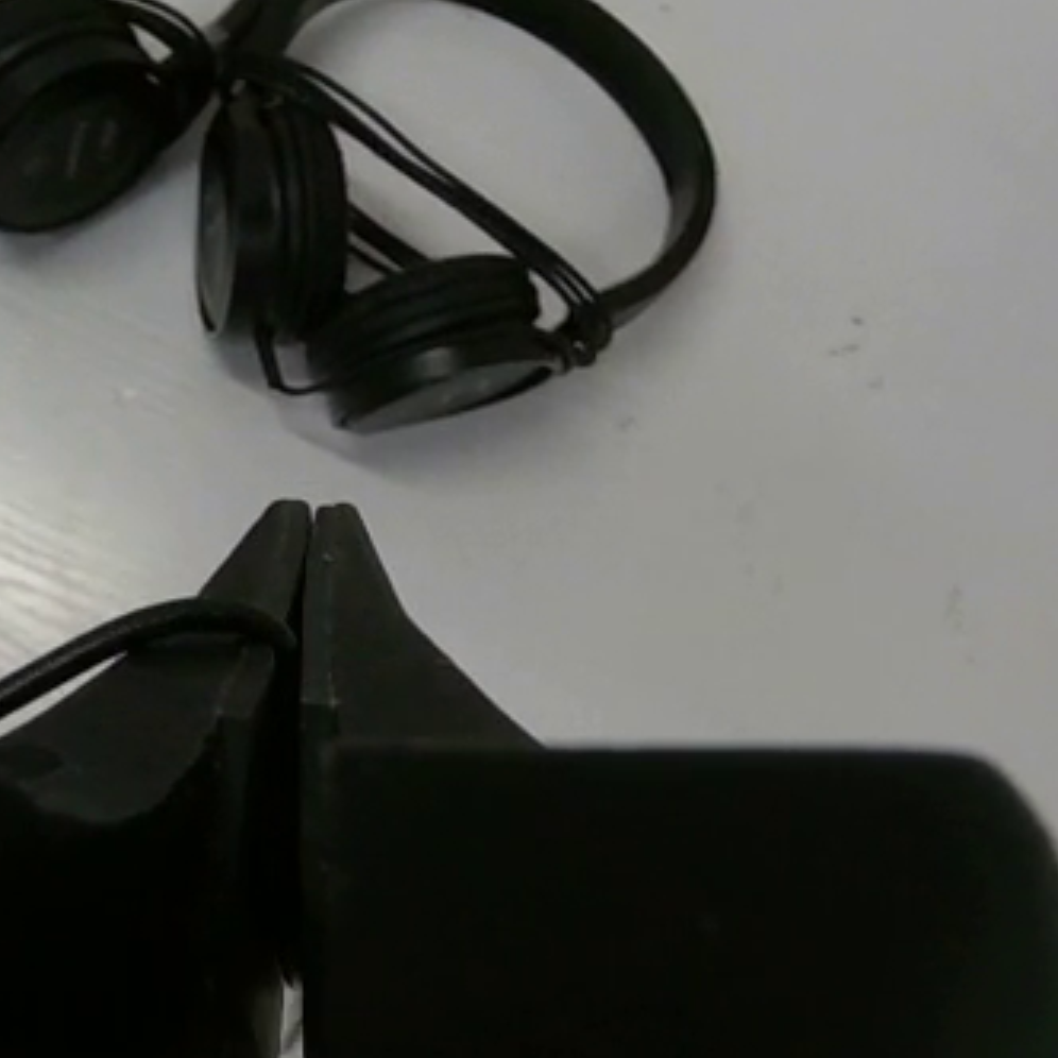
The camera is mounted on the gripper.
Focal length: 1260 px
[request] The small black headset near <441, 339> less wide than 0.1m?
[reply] No.
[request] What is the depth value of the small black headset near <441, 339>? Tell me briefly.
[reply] The small black headset near <441, 339> sits 0.325m from the camera.
